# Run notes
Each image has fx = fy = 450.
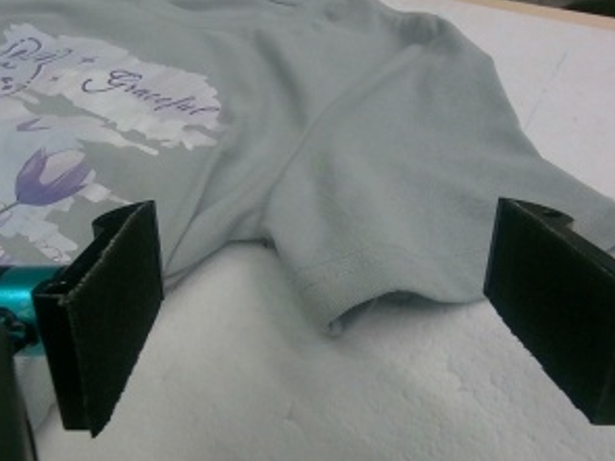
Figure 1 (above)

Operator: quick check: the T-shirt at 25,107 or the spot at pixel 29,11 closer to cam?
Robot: T-shirt at 25,107
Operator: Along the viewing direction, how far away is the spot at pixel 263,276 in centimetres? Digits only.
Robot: 15.5
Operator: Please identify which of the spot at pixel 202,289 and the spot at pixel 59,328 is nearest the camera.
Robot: spot at pixel 59,328
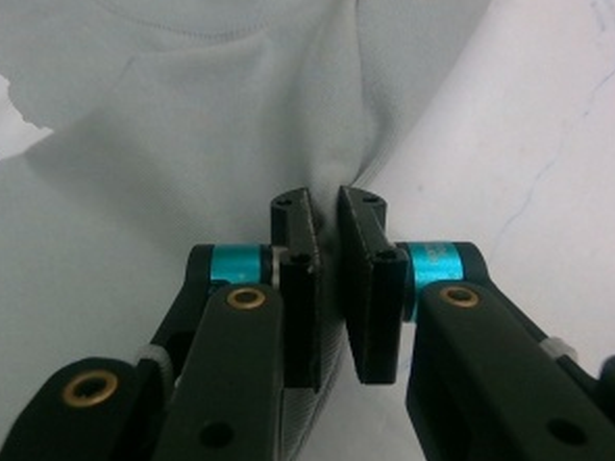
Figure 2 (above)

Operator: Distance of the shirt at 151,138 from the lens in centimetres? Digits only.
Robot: 12.2
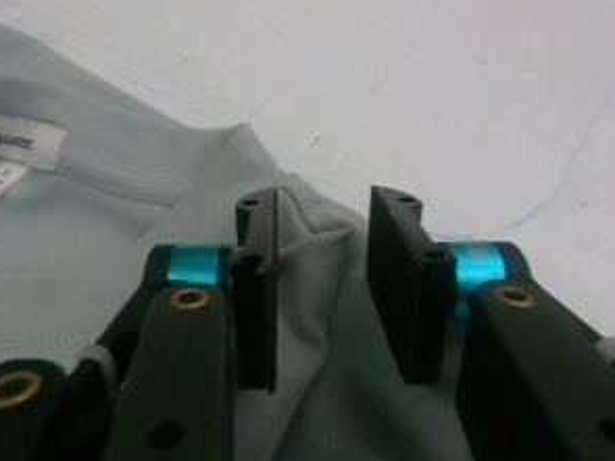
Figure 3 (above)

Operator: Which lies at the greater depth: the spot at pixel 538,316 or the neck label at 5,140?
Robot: neck label at 5,140
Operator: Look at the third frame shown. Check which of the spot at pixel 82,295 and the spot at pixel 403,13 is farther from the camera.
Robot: spot at pixel 403,13
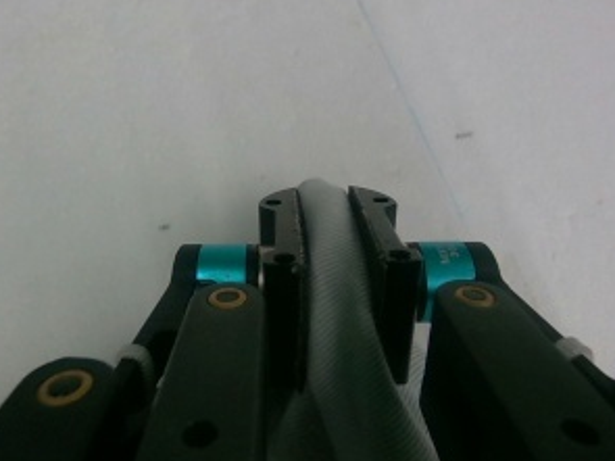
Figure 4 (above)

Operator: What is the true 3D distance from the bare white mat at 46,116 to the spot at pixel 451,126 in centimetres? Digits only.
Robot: 11.5
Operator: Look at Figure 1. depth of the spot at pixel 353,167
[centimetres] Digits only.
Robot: 19.7
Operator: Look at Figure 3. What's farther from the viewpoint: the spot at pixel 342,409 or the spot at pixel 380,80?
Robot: spot at pixel 380,80
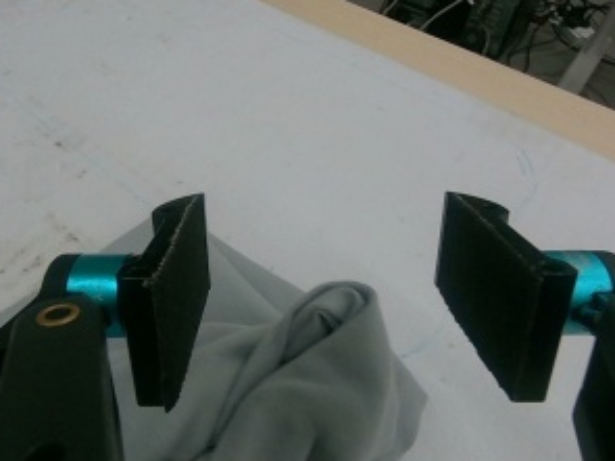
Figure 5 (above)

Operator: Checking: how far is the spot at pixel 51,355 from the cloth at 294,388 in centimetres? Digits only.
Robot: 11.2
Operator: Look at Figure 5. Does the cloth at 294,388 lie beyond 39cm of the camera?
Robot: No.
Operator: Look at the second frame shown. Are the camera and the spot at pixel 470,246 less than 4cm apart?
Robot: No.
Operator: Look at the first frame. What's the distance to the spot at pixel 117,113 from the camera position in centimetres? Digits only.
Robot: 22.1
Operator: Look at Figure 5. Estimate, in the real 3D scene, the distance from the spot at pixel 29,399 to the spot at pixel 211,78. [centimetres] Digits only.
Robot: 28.6
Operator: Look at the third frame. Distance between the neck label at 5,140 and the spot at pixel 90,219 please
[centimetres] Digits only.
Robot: 5.7
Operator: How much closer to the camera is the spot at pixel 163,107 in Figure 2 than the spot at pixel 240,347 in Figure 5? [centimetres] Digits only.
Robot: 4.6
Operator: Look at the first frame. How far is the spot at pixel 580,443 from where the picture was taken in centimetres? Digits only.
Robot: 11.7
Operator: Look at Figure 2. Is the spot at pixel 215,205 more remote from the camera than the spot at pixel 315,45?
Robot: No.
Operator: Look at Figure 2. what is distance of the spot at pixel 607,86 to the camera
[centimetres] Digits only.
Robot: 14.8
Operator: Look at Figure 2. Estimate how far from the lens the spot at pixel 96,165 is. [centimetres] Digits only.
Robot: 12.0
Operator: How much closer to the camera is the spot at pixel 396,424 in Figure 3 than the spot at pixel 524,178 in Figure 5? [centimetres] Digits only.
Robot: 16.8
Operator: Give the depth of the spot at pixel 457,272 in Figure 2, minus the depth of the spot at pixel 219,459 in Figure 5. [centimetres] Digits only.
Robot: -6.7
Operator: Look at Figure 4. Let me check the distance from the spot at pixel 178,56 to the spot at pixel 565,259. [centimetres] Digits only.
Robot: 12.4
